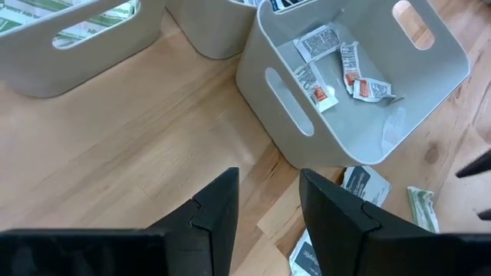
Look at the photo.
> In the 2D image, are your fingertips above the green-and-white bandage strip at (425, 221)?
Yes.
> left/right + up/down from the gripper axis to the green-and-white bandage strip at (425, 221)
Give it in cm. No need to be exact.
It's 19 cm right and 12 cm down in the gripper's frame.
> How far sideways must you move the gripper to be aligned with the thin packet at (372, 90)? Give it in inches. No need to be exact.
It comes to 5 in right.
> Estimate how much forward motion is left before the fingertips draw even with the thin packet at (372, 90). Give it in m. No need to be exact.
Around 0.20 m forward.
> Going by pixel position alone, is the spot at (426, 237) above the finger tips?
No.
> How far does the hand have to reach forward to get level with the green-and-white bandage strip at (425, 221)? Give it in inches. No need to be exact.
5 in along the approach axis.
